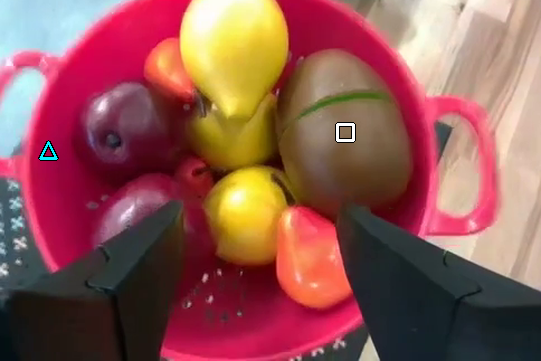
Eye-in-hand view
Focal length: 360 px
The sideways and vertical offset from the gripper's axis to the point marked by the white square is 30 millimetres right and 23 millimetres up.
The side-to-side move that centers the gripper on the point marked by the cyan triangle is 79 millimetres left.
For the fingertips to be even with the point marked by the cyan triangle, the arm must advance 33 millimetres.
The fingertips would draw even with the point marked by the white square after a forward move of 26 millimetres.
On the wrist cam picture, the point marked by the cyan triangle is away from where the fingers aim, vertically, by 13 millimetres up.
